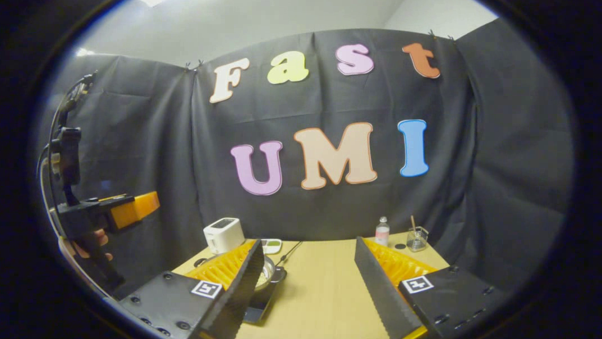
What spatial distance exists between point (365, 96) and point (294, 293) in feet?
3.363

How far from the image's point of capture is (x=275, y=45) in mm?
870

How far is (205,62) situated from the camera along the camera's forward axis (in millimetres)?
971

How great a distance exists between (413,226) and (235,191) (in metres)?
0.954

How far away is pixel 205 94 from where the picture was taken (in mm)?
969

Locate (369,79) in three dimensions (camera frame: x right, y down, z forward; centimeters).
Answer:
(35.6, -53.4, 79.3)

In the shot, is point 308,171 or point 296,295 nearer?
point 296,295

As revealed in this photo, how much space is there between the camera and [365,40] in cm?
76.8

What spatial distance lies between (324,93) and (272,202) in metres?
0.702

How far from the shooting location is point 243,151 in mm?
939

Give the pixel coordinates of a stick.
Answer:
(413,221)

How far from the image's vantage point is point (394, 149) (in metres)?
0.801

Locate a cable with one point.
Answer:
(284, 257)

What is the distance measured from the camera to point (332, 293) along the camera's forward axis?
18.73 inches

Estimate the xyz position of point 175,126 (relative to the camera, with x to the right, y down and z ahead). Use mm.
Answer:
(-790, -301, 904)

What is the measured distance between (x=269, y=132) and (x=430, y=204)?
972mm

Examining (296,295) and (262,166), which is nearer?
(296,295)

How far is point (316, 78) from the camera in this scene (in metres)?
0.846

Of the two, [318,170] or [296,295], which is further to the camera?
[318,170]

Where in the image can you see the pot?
[267,273]

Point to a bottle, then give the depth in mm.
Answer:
(382, 230), 691 mm
